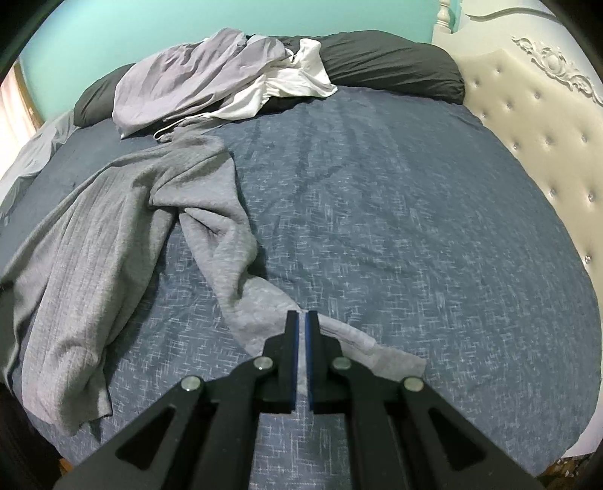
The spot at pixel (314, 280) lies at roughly 0.276 meters from the camera.
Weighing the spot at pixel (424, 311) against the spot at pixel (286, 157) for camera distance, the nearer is the spot at pixel (424, 311).
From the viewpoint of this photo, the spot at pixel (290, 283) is 0.275 meters away.
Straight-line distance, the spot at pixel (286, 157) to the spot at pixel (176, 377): 0.395 meters.
